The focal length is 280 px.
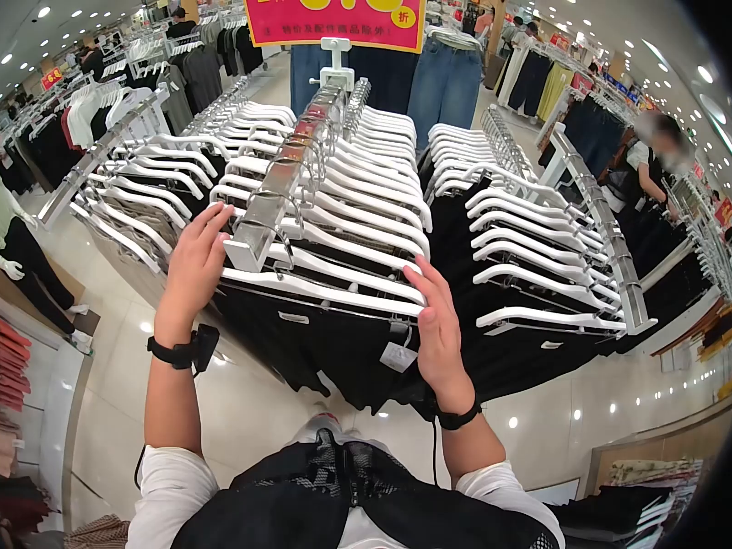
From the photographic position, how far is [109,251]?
1.409 ft

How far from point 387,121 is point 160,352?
0.855 m

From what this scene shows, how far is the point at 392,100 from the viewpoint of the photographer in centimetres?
180.3

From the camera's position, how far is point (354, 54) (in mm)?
1509

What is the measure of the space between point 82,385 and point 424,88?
333.8 cm

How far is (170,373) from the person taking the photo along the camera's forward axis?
285 millimetres

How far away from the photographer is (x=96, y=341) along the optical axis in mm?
1351

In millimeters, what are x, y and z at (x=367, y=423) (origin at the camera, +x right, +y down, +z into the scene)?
(31, 872, 1485)

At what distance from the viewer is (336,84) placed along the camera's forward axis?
14.97 inches

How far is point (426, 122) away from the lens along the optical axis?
1.973 m

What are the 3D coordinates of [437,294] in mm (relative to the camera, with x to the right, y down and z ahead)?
(82, 23, 315)

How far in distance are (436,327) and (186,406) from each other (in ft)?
1.117

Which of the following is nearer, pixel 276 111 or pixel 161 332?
pixel 161 332

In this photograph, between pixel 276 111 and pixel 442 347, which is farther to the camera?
pixel 276 111

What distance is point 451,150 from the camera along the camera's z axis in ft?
2.434

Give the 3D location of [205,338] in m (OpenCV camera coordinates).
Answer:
(-0.223, 0.093, 0.341)

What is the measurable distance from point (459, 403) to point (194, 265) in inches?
14.81

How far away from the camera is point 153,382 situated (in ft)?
0.908

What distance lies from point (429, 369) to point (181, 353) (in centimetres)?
31.4

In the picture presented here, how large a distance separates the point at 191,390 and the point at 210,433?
1.335 meters
